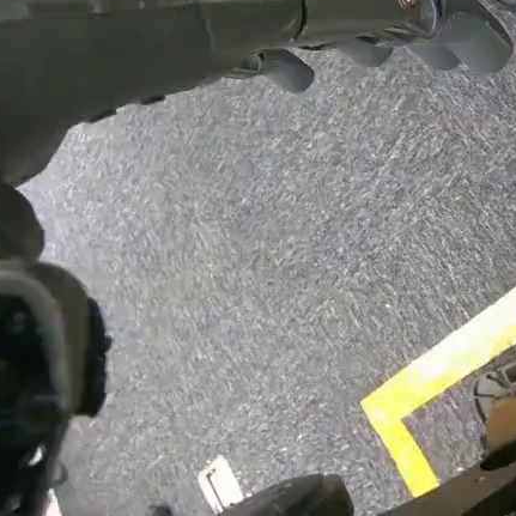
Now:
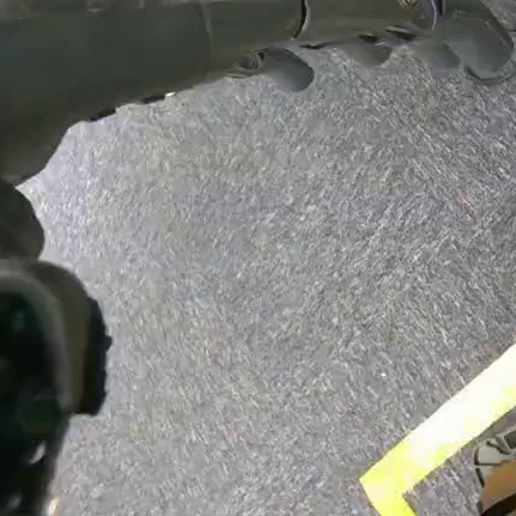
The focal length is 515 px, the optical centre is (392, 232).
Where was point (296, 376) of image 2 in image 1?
[300, 303]
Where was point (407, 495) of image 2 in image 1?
[406, 419]
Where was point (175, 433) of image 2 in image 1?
[181, 351]
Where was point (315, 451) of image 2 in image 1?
[317, 375]
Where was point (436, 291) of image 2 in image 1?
[445, 226]
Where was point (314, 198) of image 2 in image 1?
[322, 124]
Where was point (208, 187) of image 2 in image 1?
[212, 108]
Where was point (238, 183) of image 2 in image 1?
[244, 106]
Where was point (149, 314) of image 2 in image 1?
[153, 235]
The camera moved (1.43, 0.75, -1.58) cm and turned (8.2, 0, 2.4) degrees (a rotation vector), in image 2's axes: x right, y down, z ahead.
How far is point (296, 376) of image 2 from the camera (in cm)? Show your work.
In image 1: (300, 303)
Lens distortion: small
Corrected for the turn = (300, 303) rotated by (-8.2, 0, -2.4) degrees = (302, 384)
Shift in y = 384 - 376 = 8 px, too small to triangulate
Estimated depth ≈ 89.4 cm
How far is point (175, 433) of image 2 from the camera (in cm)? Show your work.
In image 1: (181, 351)
Lens distortion: small
Corrected for the turn = (181, 351) rotated by (-8.2, 0, -2.4) degrees = (178, 441)
Shift in y = 441 - 433 = 8 px, too small to triangulate
Estimated depth ≈ 106.9 cm
